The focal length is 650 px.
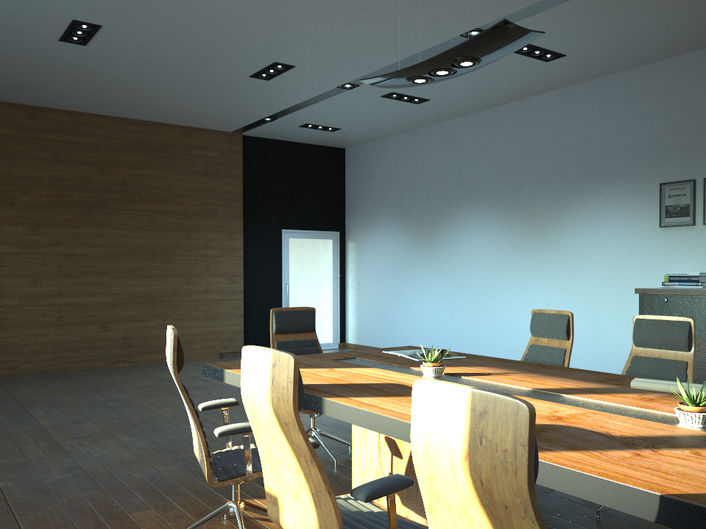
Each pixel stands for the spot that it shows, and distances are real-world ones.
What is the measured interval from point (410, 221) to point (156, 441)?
20.6 ft

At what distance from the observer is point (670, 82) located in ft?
23.4

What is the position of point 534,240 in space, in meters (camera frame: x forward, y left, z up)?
(8.58, -2.39, 0.32)

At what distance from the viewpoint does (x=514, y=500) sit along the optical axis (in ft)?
4.51

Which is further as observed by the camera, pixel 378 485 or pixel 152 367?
pixel 152 367

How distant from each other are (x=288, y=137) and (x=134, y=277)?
352 cm

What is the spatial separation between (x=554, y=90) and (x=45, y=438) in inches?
274

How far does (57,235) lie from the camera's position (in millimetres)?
9227

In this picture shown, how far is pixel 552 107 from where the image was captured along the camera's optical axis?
8381 millimetres

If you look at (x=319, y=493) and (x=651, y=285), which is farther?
(x=651, y=285)

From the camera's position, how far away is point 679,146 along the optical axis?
7.02m

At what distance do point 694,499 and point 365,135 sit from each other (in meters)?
9.84

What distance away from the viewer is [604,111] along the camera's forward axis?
306 inches

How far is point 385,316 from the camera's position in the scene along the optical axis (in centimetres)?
1118

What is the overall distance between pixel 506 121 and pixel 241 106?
3660mm

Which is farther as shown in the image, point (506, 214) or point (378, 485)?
point (506, 214)

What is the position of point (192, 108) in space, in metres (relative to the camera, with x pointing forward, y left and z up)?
(9.26, 2.25, 2.19)

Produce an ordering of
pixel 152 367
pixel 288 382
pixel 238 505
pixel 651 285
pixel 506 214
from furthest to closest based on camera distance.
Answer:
1. pixel 152 367
2. pixel 506 214
3. pixel 651 285
4. pixel 238 505
5. pixel 288 382

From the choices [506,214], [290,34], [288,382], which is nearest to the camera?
[288,382]

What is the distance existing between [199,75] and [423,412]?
6.92 meters

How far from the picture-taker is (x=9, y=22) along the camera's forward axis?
20.1ft

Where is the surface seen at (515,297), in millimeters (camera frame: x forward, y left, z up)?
(8826, -2207, -451)

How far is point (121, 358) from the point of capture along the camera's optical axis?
970 cm
